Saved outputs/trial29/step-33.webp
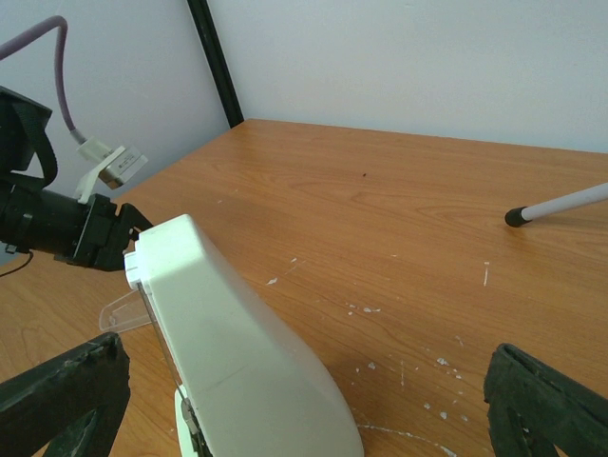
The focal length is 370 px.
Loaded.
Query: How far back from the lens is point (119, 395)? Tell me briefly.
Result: The photo places point (119, 395) at a depth of 0.090 m.
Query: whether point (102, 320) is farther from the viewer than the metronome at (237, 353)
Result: yes
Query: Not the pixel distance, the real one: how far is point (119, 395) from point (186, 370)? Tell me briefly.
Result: The 3D distance between point (119, 395) and point (186, 370) comes to 0.074 m.
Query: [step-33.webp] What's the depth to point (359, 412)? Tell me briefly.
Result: The distance between the lens and point (359, 412) is 0.280 m.
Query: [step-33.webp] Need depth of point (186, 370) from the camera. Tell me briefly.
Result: Point (186, 370) lies at roughly 0.161 m from the camera.
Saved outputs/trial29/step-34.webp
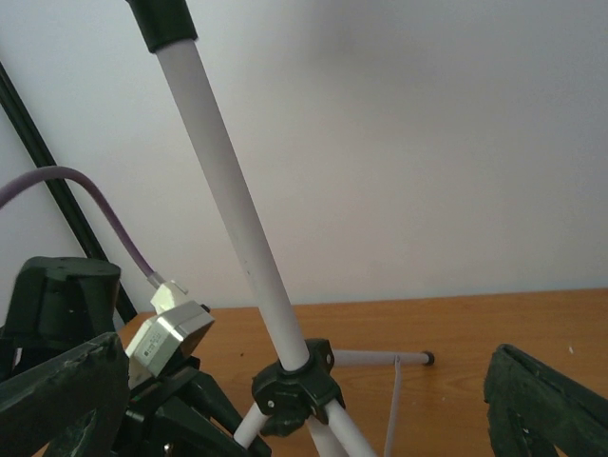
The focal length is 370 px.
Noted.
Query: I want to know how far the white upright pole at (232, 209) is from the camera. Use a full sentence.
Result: Measured from the camera, the white upright pole at (232, 209) is 0.202 m away.
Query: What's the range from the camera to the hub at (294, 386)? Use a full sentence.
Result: The range from the camera to the hub at (294, 386) is 0.225 m.
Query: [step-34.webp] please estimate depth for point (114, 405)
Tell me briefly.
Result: The photo places point (114, 405) at a depth of 0.088 m.
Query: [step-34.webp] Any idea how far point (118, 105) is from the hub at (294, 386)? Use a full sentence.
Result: A straight line from point (118, 105) to the hub at (294, 386) would be 0.690 m long.
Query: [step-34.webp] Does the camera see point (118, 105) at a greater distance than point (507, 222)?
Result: yes
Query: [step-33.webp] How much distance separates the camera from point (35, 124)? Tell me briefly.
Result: The distance from the camera to point (35, 124) is 0.300 m.
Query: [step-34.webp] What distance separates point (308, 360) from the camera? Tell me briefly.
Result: Point (308, 360) lies at roughly 0.237 m from the camera.
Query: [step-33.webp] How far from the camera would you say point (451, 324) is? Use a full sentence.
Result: Relative to the camera, point (451, 324) sits at a depth of 0.324 m.
